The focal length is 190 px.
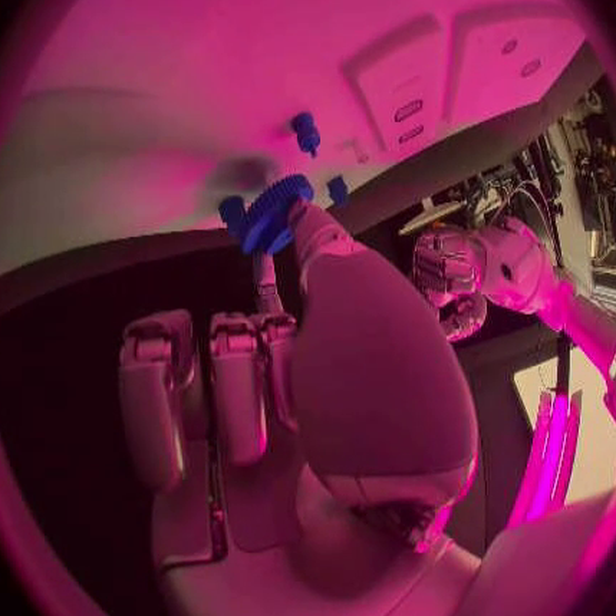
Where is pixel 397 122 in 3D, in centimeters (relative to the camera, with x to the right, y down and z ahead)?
(6.6, -11.1, 10.8)

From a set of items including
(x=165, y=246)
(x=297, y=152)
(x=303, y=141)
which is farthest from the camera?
(x=165, y=246)

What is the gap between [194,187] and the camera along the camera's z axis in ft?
0.351

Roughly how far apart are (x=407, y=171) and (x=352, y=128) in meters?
0.173

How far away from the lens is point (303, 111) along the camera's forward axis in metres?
0.088

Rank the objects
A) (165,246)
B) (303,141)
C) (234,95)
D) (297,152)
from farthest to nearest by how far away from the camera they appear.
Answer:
(165,246), (297,152), (303,141), (234,95)

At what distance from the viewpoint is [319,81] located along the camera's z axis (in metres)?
0.070

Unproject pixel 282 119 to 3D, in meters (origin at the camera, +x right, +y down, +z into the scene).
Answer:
(-0.015, -0.085, 0.089)

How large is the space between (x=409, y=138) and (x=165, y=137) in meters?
0.185

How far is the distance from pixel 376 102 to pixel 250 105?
0.075 m

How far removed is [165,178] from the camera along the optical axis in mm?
85

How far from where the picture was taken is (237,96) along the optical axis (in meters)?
0.063

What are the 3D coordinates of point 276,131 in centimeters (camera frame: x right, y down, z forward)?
(-2.0, -8.4, 9.6)

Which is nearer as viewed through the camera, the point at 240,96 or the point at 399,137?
the point at 240,96

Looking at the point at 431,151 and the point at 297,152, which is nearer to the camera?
the point at 297,152

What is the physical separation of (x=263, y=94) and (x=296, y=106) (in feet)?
0.075

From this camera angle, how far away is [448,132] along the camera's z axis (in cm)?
14.1

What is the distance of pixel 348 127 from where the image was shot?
0.373ft

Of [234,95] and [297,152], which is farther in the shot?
[297,152]

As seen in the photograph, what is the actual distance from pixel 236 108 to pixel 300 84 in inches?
1.29

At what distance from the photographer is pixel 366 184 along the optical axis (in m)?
0.243

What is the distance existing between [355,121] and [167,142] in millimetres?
119

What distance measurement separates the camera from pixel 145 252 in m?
0.154
